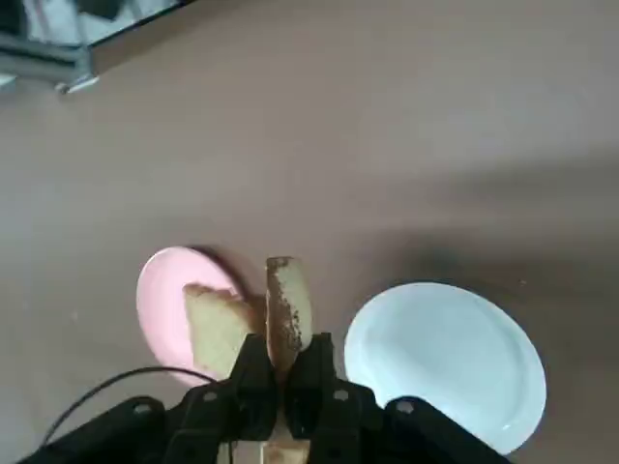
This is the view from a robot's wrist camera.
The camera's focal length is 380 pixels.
Prompt: Please report the distance between the lens and the surface at [400, 276].
Response: around 37.5 cm

Prompt: Please report the distance between the lens and the surface at [28, 283].
Response: around 74.9 cm

Prompt: Please report the distance between the lens and the surface at [450, 342].
Response: around 36.0 cm

Prompt: Please report the distance between the lens and the surface at [242, 200].
Response: around 45.0 cm

